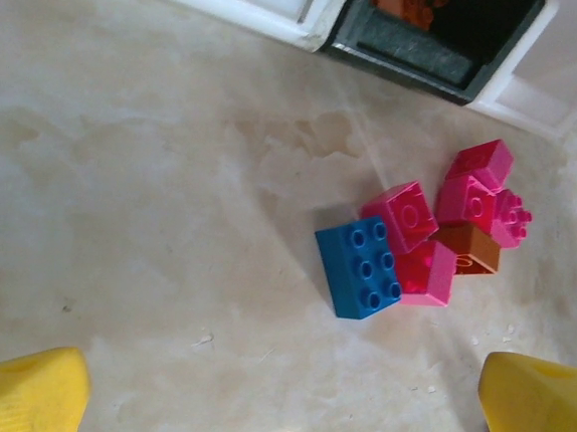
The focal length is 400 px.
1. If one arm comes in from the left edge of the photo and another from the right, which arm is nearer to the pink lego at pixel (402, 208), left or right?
right
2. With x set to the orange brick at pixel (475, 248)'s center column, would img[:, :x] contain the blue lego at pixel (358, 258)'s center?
yes
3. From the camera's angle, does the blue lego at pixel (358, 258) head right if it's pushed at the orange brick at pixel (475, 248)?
yes
